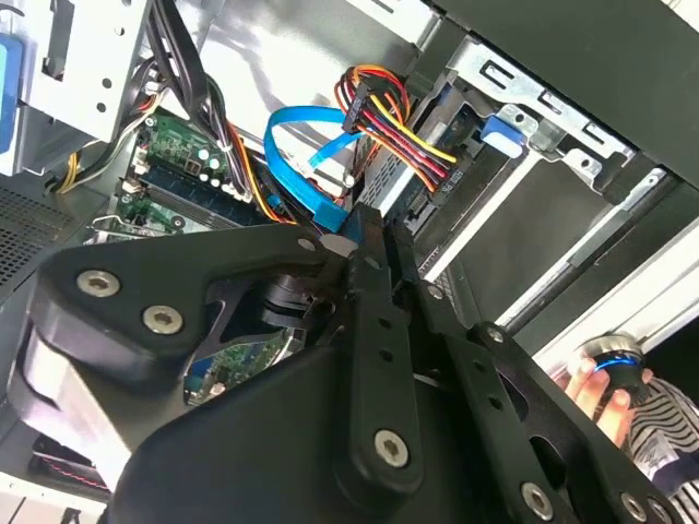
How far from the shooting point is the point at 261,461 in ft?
0.206

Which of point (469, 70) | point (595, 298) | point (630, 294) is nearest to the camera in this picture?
point (469, 70)

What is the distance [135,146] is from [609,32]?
307 millimetres

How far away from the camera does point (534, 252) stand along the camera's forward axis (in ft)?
0.767

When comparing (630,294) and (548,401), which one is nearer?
(548,401)

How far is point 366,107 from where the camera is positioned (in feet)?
0.579

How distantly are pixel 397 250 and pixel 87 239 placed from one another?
296 mm

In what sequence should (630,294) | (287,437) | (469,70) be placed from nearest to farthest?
(287,437) → (469,70) → (630,294)

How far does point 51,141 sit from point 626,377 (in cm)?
50.1

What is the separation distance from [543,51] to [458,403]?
0.118 m

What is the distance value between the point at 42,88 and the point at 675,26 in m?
0.220

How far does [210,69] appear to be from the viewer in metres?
0.309

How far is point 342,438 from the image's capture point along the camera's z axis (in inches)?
2.60

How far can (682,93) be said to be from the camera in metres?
0.147

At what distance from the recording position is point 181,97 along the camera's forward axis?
0.227m

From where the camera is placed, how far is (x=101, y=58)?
153 mm

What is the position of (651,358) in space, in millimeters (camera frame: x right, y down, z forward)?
(351, 116, 495)

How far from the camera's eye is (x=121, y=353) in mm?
66

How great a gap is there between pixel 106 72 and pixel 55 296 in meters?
0.123

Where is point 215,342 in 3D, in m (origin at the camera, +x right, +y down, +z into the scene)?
(-0.031, 0.020, 0.101)

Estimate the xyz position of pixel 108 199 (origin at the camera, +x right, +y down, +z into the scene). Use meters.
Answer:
(-0.200, -0.050, 0.358)

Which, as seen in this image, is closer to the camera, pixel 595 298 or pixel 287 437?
pixel 287 437

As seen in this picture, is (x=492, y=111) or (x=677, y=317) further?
(x=677, y=317)
